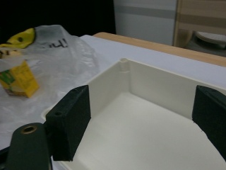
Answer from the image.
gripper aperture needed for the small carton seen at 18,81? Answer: About 0.071 metres
